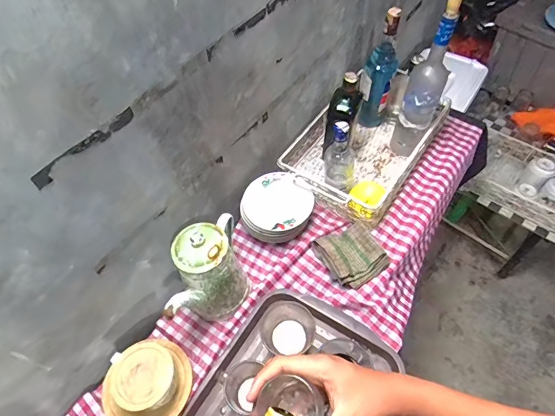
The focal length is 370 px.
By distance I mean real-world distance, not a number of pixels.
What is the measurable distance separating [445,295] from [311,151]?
3.182 feet

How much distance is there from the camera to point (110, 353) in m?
0.698

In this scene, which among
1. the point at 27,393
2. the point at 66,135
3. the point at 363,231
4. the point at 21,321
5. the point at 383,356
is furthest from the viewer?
the point at 363,231

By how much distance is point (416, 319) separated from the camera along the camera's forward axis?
4.803 feet

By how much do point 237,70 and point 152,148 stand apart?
0.668ft

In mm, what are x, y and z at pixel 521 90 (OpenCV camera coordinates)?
(915, -441, 1390)

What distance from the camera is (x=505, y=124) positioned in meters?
1.452

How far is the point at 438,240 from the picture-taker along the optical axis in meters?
1.681

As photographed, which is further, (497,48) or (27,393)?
(497,48)

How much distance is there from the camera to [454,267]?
1617mm

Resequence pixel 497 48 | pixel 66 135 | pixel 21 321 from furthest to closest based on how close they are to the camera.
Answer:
pixel 497 48 → pixel 21 321 → pixel 66 135

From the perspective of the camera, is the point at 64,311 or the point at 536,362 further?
the point at 536,362

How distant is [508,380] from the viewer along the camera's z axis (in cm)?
133.4

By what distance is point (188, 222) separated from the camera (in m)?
0.708

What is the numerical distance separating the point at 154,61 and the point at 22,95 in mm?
166

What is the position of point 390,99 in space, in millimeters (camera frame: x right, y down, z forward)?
(287, -274, 938)

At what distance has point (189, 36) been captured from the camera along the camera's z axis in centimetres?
51.5

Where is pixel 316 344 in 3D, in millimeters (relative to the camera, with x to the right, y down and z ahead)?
(76, 264, 717)

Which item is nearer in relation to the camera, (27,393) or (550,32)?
(27,393)

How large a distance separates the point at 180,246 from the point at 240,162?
0.231 metres

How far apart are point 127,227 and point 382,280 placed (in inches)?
19.18

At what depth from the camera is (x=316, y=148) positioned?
96.7cm

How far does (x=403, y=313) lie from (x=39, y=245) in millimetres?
644
